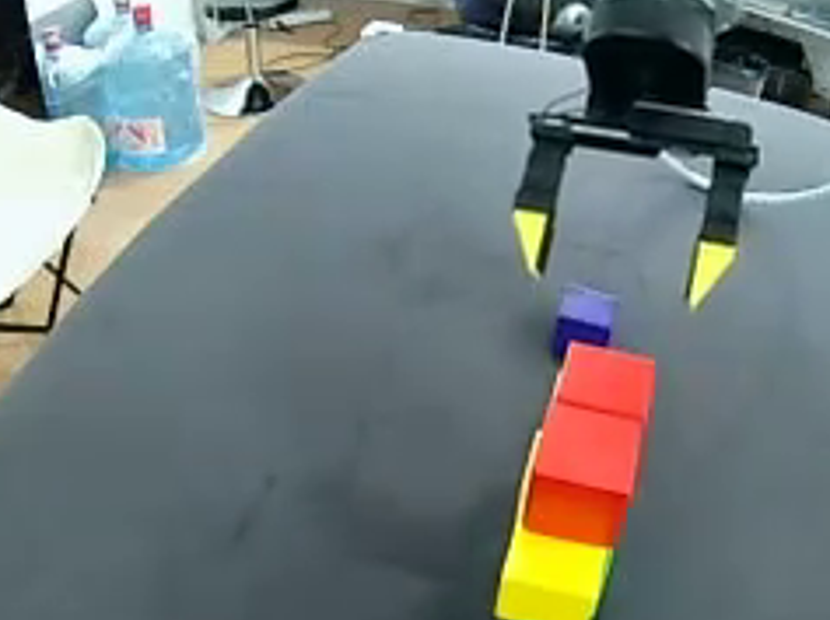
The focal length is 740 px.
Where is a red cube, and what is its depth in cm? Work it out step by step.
Location: (586, 450)
Opposite edges: (570, 537), (598, 414)
Apparent size = √((598 − 570)² + (537 − 414)²) = 126 px
True size ≈ 3.9 cm
Distance = focal length × true size / apparent size = 740 × 3.9 / 126 = 22.9 cm
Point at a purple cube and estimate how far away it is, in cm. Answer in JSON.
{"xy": [586, 310], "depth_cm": 41.9}
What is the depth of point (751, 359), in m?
0.438
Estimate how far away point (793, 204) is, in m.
0.579
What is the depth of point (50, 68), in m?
1.563
